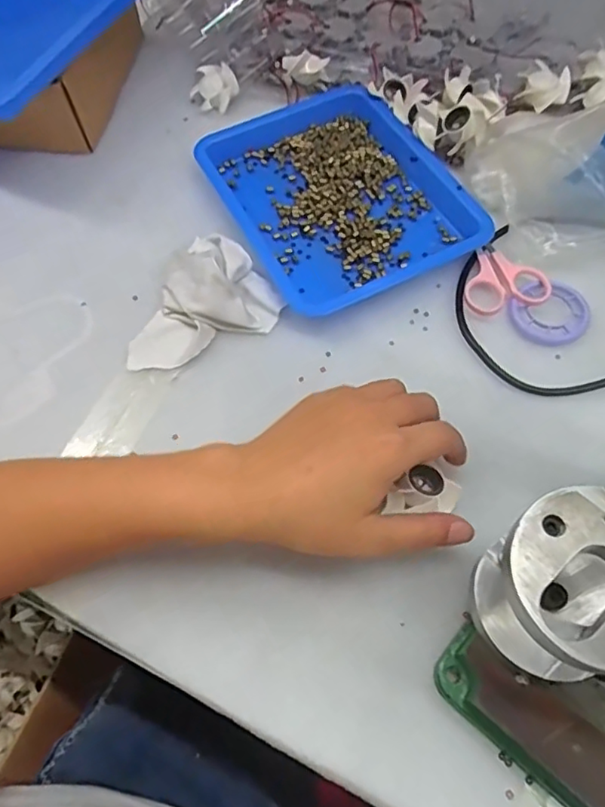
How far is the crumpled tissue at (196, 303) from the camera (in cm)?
43.2
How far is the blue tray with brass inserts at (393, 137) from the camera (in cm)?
48.7
